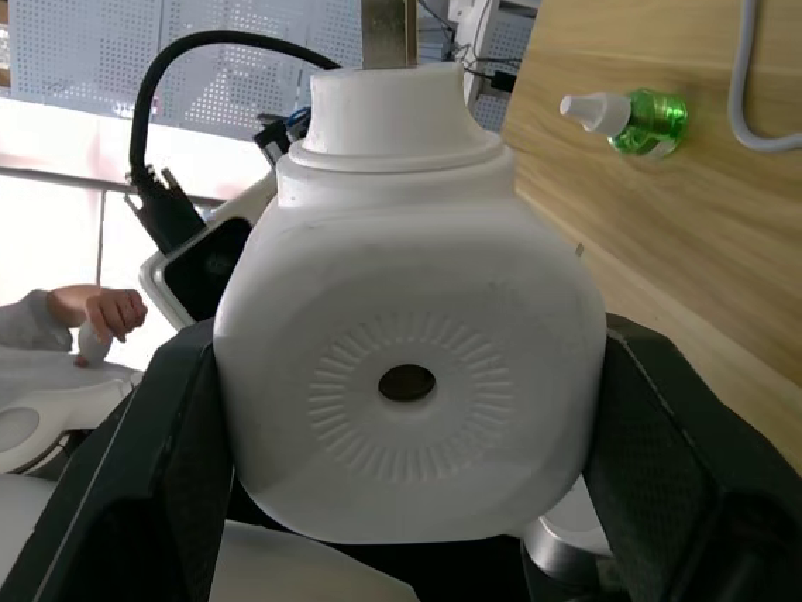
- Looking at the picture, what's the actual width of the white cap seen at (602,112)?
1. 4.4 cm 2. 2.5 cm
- 2
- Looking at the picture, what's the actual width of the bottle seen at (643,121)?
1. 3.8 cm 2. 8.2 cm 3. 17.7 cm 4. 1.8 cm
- 1
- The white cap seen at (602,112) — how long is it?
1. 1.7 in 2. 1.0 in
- 1
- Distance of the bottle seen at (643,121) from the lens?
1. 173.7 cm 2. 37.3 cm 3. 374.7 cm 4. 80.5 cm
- 2
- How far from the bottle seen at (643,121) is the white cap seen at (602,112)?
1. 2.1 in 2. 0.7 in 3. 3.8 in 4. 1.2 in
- 4
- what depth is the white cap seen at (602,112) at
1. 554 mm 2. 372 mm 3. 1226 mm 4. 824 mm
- 2
